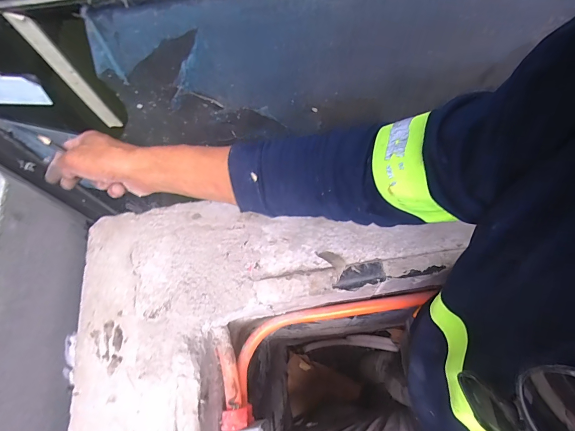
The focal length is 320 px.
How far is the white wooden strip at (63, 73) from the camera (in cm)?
50.3
